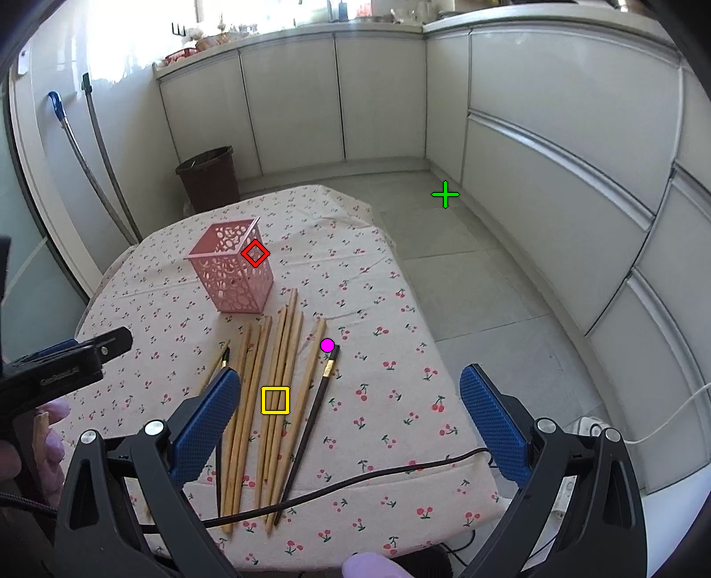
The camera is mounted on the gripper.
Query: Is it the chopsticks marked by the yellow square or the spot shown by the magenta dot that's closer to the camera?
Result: the chopsticks marked by the yellow square
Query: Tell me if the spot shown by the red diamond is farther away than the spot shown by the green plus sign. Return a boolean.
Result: false
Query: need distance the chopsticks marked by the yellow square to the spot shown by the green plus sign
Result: 44.5 inches
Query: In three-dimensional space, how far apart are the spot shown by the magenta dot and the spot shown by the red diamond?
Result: 5.7 inches
